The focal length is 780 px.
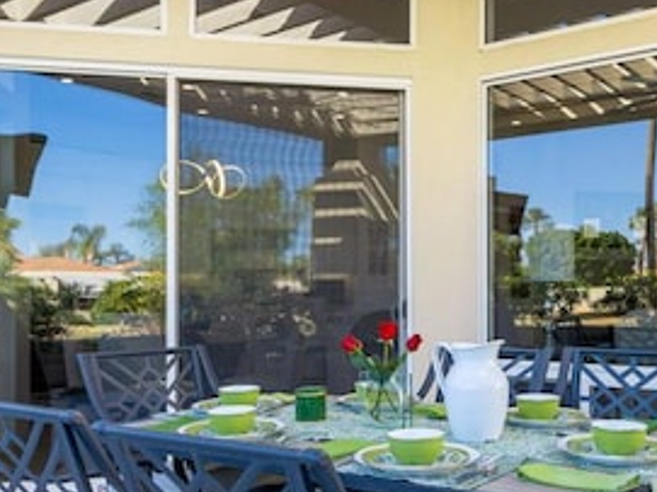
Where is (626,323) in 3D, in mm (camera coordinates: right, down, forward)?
(1710, 444, 4265)

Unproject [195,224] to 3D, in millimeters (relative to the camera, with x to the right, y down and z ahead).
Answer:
(-761, -119, 4860)

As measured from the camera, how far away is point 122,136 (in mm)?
4883

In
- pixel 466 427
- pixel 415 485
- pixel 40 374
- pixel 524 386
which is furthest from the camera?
pixel 40 374

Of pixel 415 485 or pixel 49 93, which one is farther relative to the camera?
pixel 49 93

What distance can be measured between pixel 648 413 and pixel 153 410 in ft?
6.84

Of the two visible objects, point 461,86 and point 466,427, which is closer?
point 466,427

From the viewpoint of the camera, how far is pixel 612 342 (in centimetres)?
434

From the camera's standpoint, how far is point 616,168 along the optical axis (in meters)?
4.34

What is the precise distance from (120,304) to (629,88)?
3.20 meters

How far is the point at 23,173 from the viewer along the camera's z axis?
482 centimetres

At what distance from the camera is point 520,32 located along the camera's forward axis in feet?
15.7

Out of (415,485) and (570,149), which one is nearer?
(415,485)

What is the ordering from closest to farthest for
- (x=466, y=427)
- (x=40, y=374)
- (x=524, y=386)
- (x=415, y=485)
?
(x=415, y=485) < (x=466, y=427) < (x=524, y=386) < (x=40, y=374)

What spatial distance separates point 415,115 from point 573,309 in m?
1.56

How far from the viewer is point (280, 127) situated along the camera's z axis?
498cm

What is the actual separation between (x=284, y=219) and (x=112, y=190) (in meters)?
0.99

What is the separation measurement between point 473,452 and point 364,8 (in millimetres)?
3595

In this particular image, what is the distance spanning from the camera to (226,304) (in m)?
4.88

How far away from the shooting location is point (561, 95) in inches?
181

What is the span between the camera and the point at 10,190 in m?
4.81

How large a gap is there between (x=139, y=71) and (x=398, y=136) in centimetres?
157

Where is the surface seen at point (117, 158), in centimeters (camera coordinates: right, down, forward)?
(-119, -50, 487)
